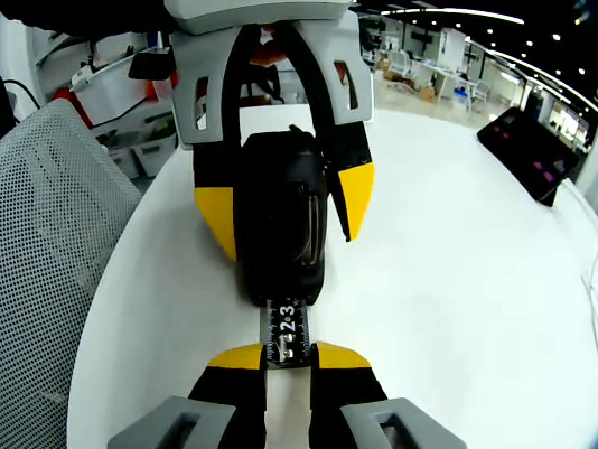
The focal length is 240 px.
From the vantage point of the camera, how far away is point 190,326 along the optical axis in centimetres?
13.4

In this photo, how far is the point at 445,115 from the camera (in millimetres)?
2528

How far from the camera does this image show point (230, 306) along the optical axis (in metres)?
0.147

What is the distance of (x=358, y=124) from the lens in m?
0.116

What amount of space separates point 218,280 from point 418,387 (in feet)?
0.504

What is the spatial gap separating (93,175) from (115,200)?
4.1 centimetres

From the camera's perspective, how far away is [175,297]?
149 millimetres

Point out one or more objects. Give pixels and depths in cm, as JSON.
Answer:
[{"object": "blade", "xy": [288, 331], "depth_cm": 12.0}]

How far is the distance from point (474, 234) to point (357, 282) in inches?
5.61

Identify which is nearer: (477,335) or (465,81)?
(477,335)

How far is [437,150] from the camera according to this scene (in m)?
0.323

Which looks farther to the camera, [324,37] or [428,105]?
[428,105]

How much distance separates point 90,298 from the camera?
15.2 cm

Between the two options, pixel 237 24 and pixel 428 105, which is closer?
pixel 237 24

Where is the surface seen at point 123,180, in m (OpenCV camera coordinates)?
(-0.206, -0.052, 0.222)

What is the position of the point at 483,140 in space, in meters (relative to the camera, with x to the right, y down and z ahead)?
(0.392, -0.177, 0.367)

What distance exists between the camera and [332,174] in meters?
0.129

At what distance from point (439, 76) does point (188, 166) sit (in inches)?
169.66
